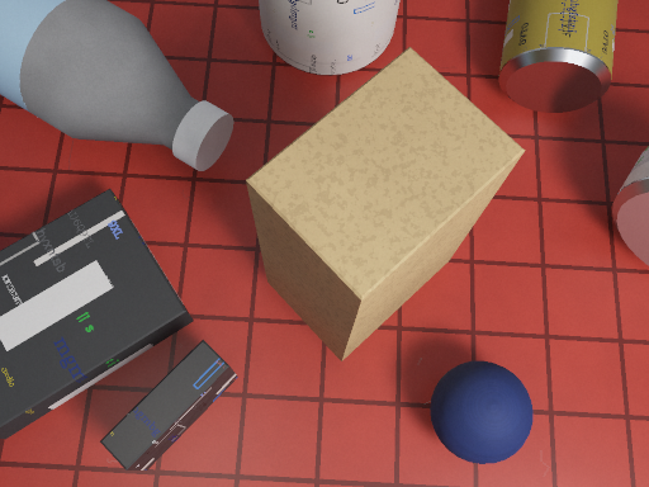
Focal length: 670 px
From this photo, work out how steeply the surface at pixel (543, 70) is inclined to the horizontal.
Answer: About 90 degrees
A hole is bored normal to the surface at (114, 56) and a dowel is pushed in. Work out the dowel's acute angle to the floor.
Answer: About 65 degrees
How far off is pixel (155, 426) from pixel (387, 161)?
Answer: About 14 cm
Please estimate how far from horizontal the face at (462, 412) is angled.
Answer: About 35 degrees
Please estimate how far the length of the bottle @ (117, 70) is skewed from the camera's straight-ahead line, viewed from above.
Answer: About 62 degrees
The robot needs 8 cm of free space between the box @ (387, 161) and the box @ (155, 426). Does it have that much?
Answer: Nope
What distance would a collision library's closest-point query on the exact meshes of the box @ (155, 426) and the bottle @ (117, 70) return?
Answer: About 8 cm
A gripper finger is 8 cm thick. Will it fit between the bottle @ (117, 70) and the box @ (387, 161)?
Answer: Nope
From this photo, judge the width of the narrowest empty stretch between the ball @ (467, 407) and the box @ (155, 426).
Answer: About 9 cm
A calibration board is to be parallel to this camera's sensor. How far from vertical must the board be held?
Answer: About 72 degrees
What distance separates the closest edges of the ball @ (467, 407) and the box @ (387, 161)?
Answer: About 4 cm
